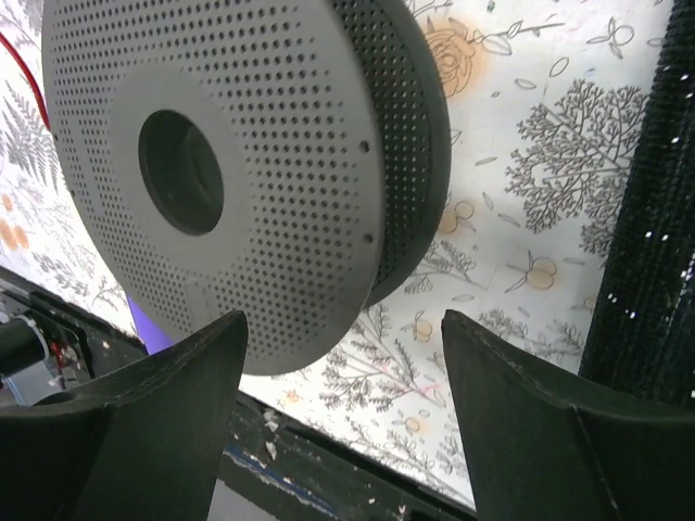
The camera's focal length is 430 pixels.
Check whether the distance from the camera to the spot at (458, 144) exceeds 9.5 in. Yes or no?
no
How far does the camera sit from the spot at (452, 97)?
About 17.5 cm from the camera.
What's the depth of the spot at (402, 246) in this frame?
The depth is 21.0 cm.
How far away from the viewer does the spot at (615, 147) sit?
Close to 15.1 cm.
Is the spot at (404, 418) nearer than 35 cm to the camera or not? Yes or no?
yes
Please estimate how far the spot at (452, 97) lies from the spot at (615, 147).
Around 6.4 cm.
